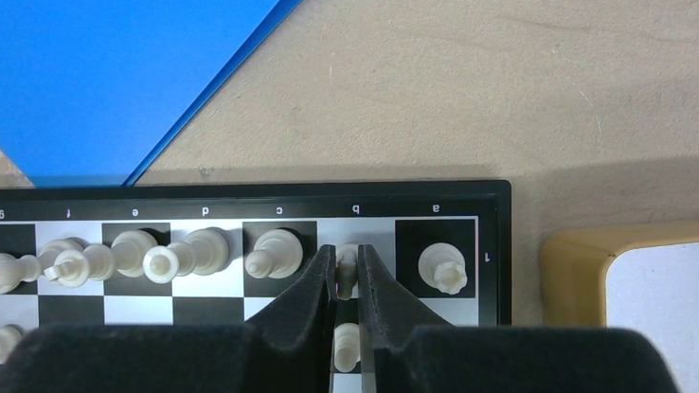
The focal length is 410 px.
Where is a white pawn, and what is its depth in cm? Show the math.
Position in the image: (275, 259)
Endpoints: (249, 253), (302, 253)
Apparent size = 302 - 249 = 53 px
True size ≈ 2.0 cm
Depth = focal length * true size / apparent size = 410 * 2.0 / 53 = 15.5 cm
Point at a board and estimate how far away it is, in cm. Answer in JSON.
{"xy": [398, 216], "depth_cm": 16.5}
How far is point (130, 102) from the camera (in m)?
0.186
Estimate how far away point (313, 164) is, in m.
0.184
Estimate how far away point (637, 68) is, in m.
0.171
